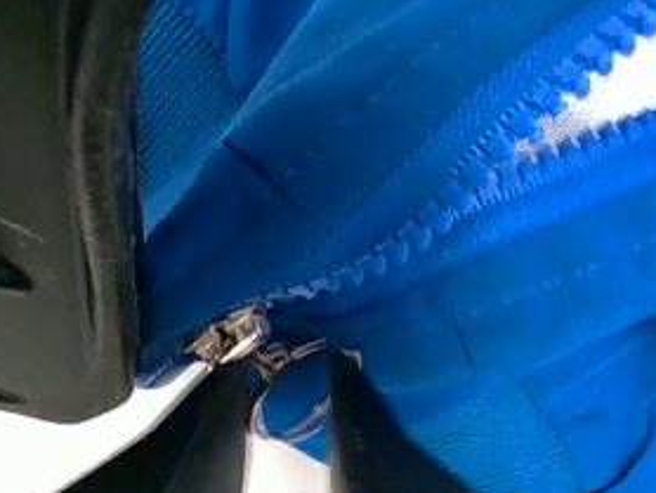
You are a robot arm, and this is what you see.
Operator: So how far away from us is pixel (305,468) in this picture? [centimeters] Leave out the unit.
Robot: 24.7
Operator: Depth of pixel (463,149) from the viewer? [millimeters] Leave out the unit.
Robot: 108
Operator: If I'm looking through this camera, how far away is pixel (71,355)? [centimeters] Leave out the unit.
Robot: 10.8
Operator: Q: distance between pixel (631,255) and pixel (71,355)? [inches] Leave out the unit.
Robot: 4.4
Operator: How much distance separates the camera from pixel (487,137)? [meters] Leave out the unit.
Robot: 0.108
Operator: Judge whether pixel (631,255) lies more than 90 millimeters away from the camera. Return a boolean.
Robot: true
